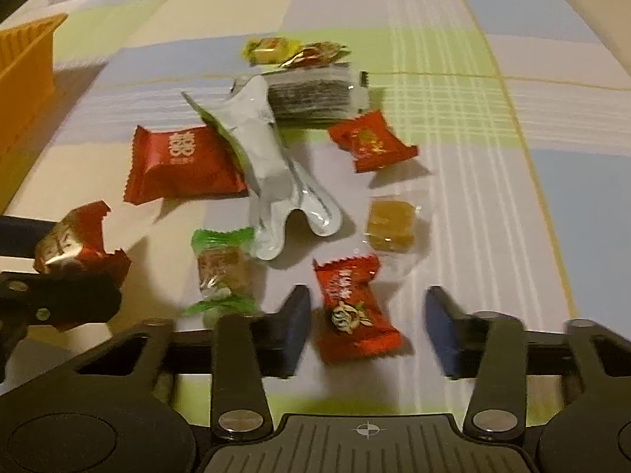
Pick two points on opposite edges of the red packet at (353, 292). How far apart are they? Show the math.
Real size ≈ 4.0 cm
Opposite edges: (350, 258), (361, 357)
Size in the image = √((361 - 350)² + (357 - 258)²) = 100 px
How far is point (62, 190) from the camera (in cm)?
23.3
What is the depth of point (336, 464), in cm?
4.9
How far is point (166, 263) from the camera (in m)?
0.194
